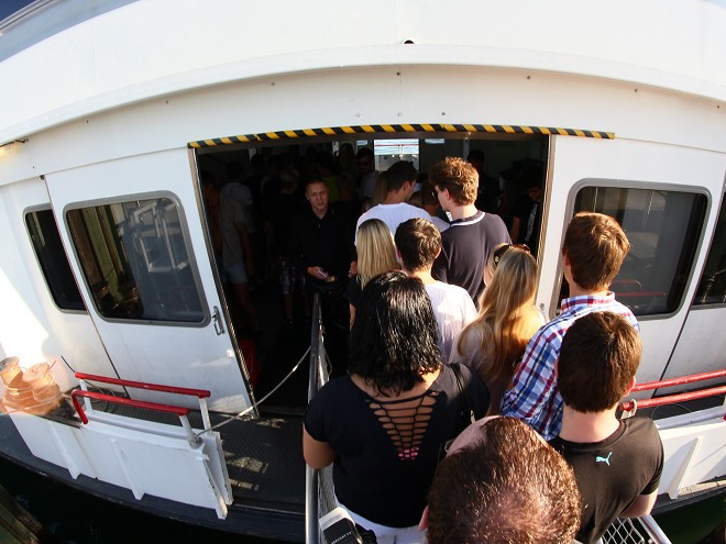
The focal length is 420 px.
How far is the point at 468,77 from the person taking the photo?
2.43 metres

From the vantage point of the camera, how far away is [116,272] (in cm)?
349

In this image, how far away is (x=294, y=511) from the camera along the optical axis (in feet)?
9.69

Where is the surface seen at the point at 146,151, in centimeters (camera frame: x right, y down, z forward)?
(-142, -80, 285)

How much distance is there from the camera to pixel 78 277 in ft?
11.5

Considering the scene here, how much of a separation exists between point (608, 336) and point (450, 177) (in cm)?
143

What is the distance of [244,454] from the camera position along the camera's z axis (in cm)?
341

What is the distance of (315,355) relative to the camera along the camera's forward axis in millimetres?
2560

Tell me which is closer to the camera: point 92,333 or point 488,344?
point 488,344

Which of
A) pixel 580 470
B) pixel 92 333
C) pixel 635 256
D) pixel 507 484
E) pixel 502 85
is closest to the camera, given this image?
pixel 507 484

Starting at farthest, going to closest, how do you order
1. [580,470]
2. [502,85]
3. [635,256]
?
[635,256]
[502,85]
[580,470]

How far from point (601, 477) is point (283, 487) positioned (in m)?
2.45

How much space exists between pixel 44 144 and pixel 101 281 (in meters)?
1.08

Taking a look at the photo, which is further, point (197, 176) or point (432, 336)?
point (197, 176)

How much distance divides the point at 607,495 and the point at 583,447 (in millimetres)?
179

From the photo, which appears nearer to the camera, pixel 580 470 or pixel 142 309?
pixel 580 470

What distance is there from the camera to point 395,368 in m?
1.40

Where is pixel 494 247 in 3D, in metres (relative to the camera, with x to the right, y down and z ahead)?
(0.81, -0.15, 2.52)

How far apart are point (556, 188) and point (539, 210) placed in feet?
2.46

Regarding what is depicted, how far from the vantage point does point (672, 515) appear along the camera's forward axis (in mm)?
3508

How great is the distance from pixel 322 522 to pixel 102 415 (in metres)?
2.52

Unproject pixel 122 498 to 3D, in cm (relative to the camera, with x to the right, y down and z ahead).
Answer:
(-182, 173, 332)

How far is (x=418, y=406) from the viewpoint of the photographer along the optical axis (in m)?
1.45
